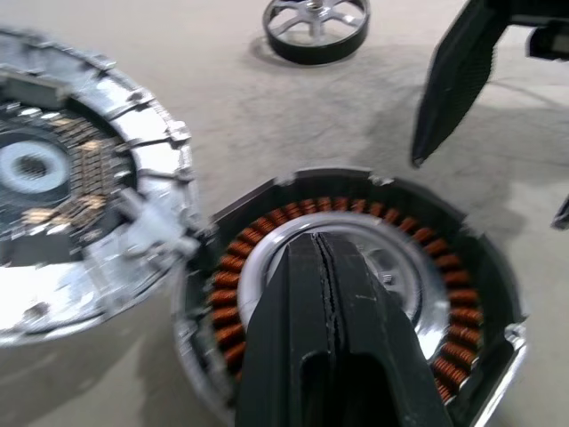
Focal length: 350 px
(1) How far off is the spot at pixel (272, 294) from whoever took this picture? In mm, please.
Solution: Approximately 71 millimetres.
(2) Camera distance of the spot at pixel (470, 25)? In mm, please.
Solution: Its depth is about 116 millimetres.
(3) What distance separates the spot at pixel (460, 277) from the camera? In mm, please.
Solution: That's 102 millimetres.
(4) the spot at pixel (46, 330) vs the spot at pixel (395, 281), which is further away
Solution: Looks like the spot at pixel (395, 281).
